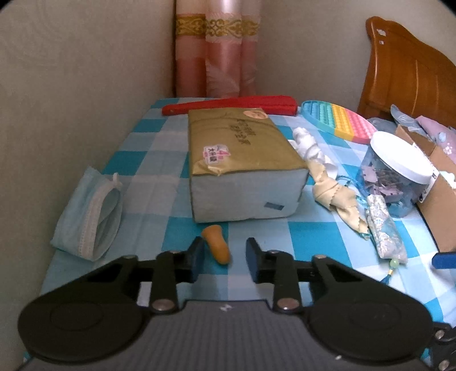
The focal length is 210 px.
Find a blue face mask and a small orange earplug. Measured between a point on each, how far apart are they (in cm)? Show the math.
Blue face mask: at (87, 224), depth ≈ 14.2 cm
Small orange earplug: at (211, 233), depth ≈ 15.9 cm
Gap across the image ≈ 9.9 cm
Depth gap = 15.9 - 14.2 = 1.7 cm
Straight-line distance = sqrt(gap across the image^2 + depth gap^2) = sqrt(9.9^2 + 1.7^2) = 10.0 cm
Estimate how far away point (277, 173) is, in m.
0.157
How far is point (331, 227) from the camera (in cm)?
18.7
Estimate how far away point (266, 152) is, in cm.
16.6
